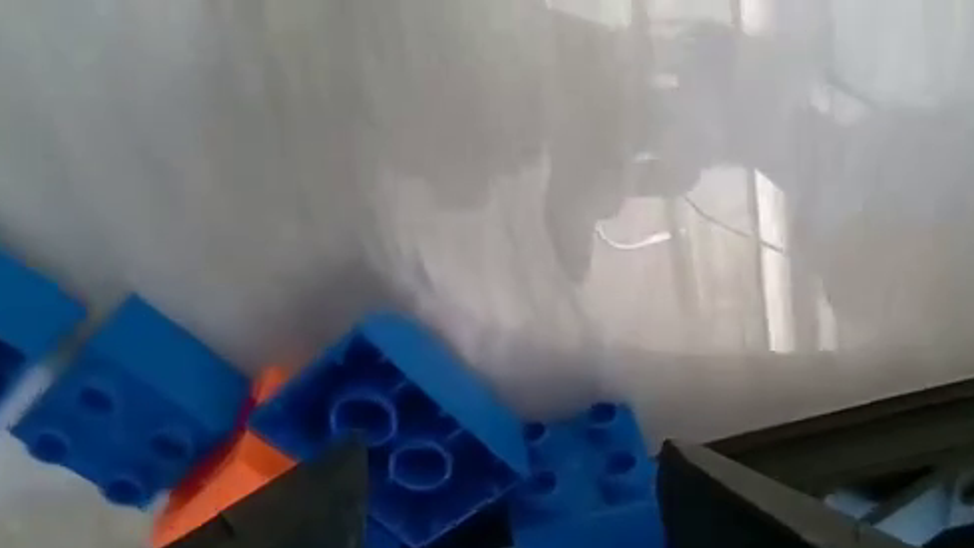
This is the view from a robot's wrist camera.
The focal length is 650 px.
Question: Before I do anything, I need to know how wide the small blue block seen at (134, 411) is.
Answer: roughly 1 inch

Question: the depth at the orange block seen at (249, 461)?
Answer: It's roughly 5 inches from the lens.

Question: What's the depth of the small blue block seen at (134, 411) in this frame?
Answer: Its depth is about 5 inches.

